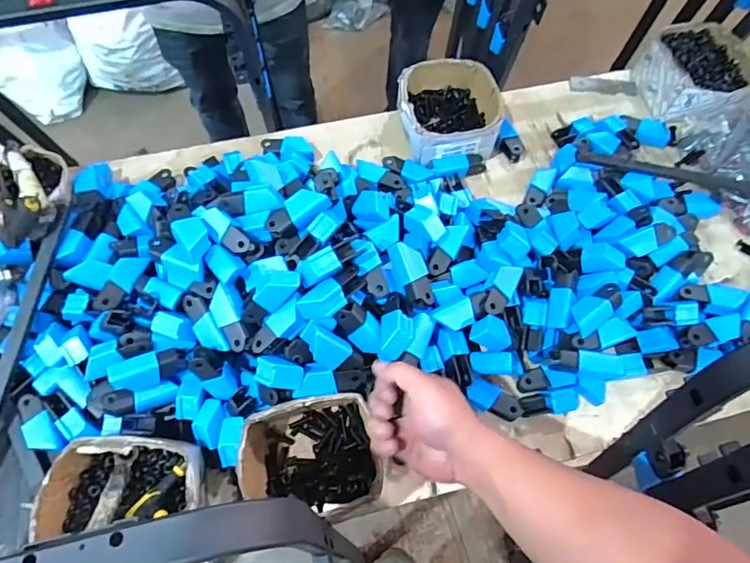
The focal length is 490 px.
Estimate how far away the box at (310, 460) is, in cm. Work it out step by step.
Edges: (236, 466), (383, 466)
Actual span: about 17.2 cm
Apparent span = 383 - 236 = 147 px
Depth = focal length * actual span / apparent span = 490 * 17.2 / 147 = 57.3 cm
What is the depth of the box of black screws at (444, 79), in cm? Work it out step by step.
Edges: (396, 108), (504, 108)
Actual span: about 18.4 cm
Apparent span = 504 - 396 = 108 px
Depth = focal length * actual span / apparent span = 490 * 18.4 / 108 = 83.5 cm
